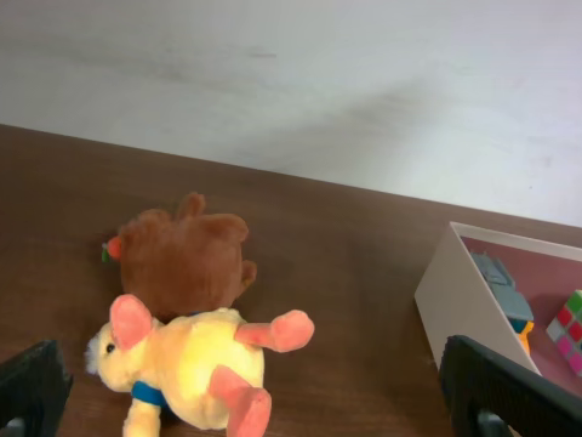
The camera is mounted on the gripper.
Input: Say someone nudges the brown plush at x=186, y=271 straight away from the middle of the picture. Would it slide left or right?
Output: Left
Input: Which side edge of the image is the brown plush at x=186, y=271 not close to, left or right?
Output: Right
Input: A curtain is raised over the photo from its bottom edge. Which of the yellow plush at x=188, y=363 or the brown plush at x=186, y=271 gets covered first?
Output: The yellow plush
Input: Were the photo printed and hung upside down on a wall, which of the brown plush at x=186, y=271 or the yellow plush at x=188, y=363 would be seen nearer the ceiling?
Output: The yellow plush
